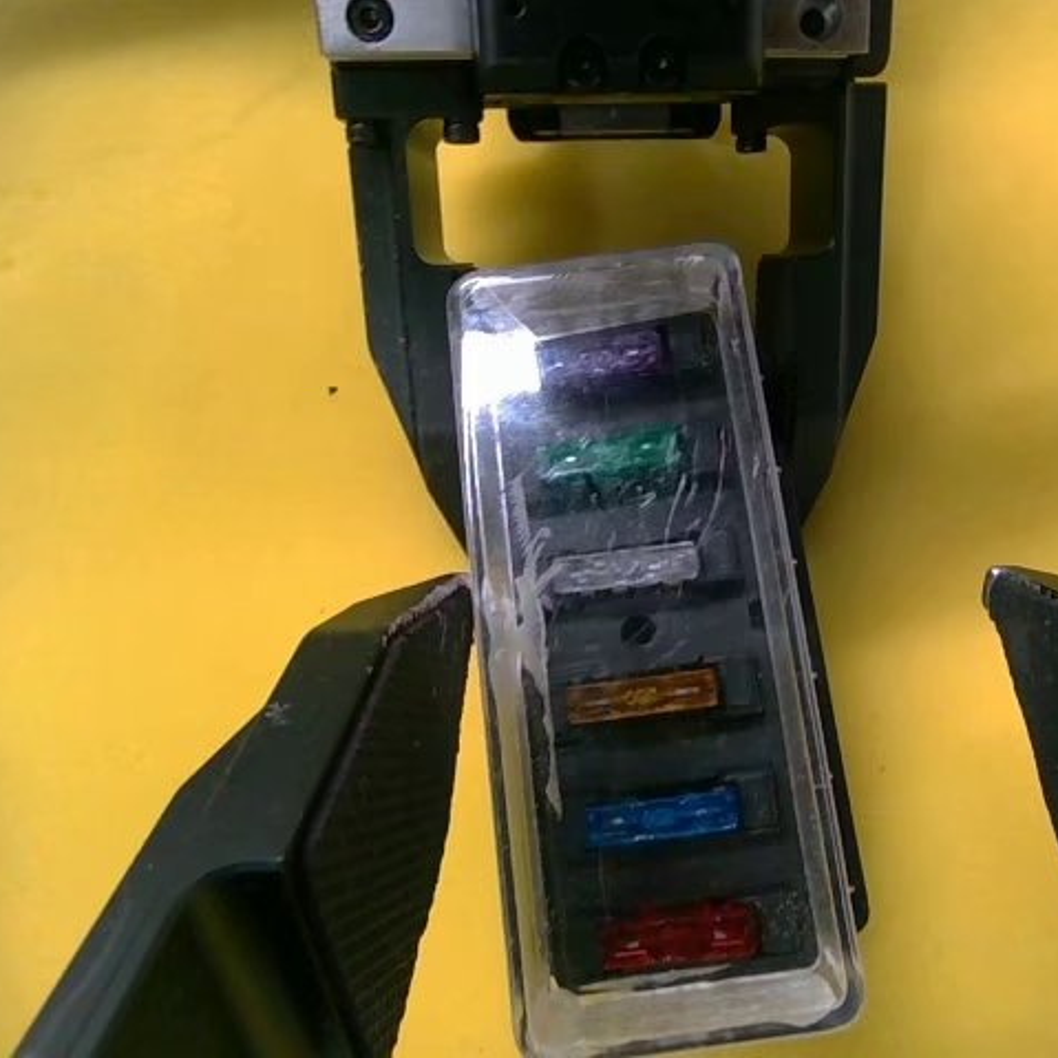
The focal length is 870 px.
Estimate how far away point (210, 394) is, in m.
0.162
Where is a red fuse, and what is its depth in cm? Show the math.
Position in the image: (696, 935)
Edges: (602, 944), (758, 927)
Span in the image = √((758 − 602)² + (944 − 927)²) = 157 px
Real span ≈ 2.0 cm
Distance from the camera = focal length × real span ÷ span in the image = 870 × 2.0 ÷ 157 = 11.1 cm
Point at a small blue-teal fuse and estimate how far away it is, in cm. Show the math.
Position in the image: (707, 813)
Edges: (588, 830), (739, 807)
Span in the image = √((739 − 588)² + (830 − 807)²) = 153 px
Real span ≈ 1.9 cm
Distance from the camera = focal length × real span ÷ span in the image = 870 × 1.9 ÷ 153 = 10.8 cm
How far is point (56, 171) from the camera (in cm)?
17.5
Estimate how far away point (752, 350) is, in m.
0.121
